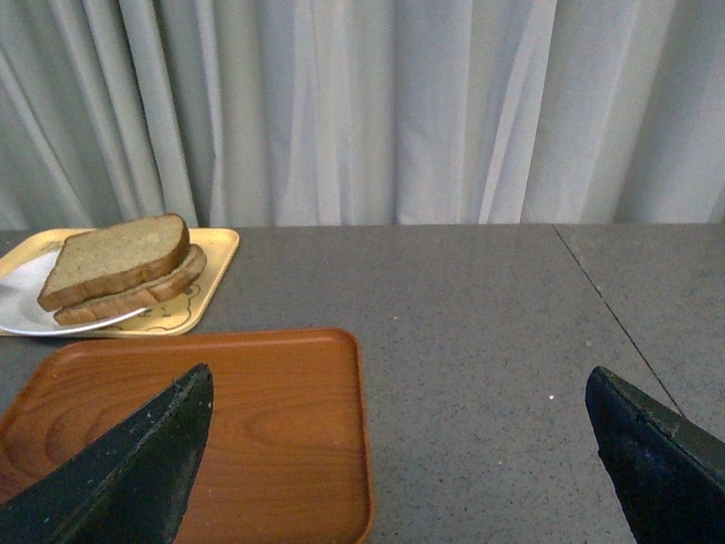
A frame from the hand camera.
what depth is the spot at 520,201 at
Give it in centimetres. The camera is 64.7 centimetres from the spot at 520,201.
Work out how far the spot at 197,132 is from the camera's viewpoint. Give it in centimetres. I'd say 62.0 centimetres.
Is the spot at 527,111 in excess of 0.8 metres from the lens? no
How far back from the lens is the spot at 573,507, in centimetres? That's 32.2 centimetres.
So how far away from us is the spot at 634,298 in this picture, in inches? It's about 20.8 inches away.
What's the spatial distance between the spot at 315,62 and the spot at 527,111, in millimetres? Estimated: 269 millimetres.
